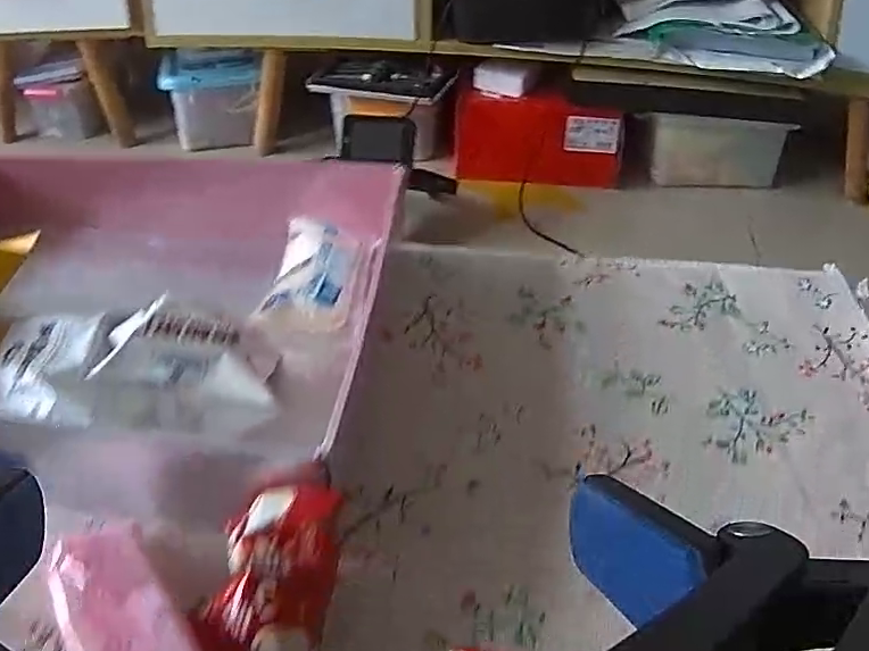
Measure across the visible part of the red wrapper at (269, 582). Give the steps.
True size ≈ 3.0 cm
Edges: (232, 574), (330, 597)
Size in the image = √((330 − 232)² + (597 − 574)²) = 101 px
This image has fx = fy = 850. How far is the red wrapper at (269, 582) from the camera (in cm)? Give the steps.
Depth = focal length × true size ÷ size in the image = 850 × 3.0 ÷ 101 = 25.2 cm
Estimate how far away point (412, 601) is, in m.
0.26
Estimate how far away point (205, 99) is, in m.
1.21
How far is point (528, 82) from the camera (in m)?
1.07
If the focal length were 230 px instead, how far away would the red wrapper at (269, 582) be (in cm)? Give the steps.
Depth = focal length × true size ÷ size in the image = 230 × 3.0 ÷ 101 = 6.8 cm
